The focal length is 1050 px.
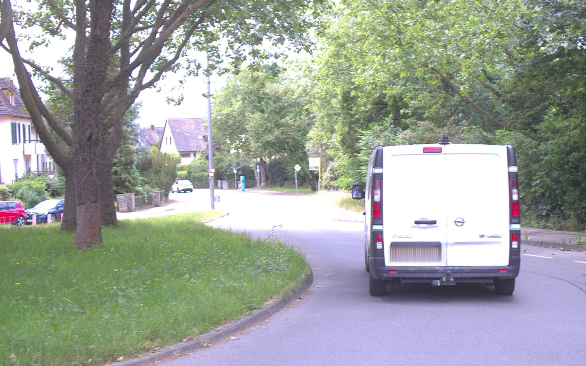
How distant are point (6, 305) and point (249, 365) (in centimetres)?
280

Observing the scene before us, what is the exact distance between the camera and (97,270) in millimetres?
14387

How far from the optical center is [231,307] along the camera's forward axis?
10.5 m

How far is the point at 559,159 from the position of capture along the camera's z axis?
2835cm

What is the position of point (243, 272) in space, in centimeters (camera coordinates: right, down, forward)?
(-61, 118, 1333)

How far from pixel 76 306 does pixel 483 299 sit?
5332 mm

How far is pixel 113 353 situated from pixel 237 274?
16.2 feet

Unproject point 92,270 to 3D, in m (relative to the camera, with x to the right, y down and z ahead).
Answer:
(-2.76, 1.27, 14.51)

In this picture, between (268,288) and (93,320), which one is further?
(268,288)

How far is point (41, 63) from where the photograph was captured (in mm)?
30517

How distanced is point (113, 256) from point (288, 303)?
5.46 m

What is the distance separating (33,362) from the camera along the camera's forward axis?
756cm

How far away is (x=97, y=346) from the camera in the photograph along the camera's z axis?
8.45 meters

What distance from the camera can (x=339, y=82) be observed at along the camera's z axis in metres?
53.5

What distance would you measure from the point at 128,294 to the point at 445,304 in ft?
12.4

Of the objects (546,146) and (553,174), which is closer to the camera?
(546,146)

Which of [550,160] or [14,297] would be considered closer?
[14,297]

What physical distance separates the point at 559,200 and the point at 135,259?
16.2 meters

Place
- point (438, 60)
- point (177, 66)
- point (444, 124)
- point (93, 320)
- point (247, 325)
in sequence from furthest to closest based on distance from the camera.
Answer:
point (444, 124), point (438, 60), point (177, 66), point (247, 325), point (93, 320)

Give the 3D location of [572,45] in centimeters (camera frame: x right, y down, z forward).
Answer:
(597, -282, 2219)

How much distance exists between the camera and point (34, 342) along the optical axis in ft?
26.0

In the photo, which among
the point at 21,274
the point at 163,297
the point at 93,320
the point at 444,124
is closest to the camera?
the point at 93,320

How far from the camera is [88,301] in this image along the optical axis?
10904mm
